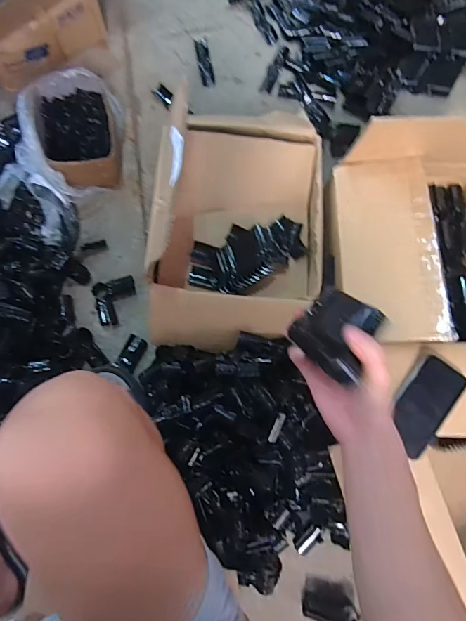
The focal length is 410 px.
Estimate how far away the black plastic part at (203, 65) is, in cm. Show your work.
Opposite edges: (198, 38), (209, 87)
Physical size ≈ 11.6 cm
Size in the image = √((209 − 198)² + (87 − 38)²) = 50 px
Depth = focal length × physical size ÷ size in the image = 410 × 11.6 ÷ 50 = 95.1 cm
